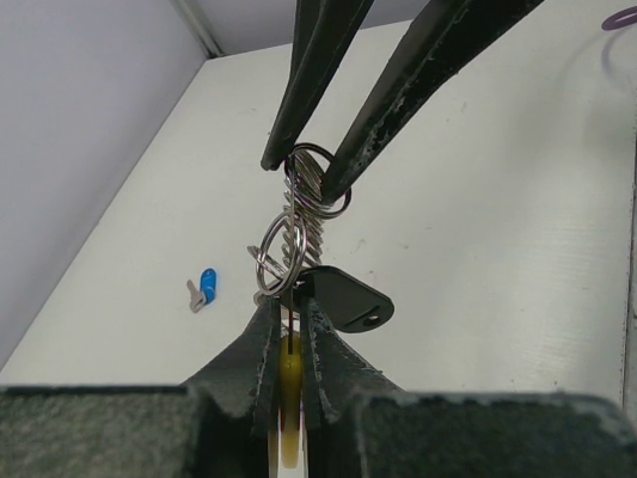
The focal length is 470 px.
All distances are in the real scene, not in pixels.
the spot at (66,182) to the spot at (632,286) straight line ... 727 mm
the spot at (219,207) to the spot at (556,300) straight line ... 419 mm
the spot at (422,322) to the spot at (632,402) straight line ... 159 mm
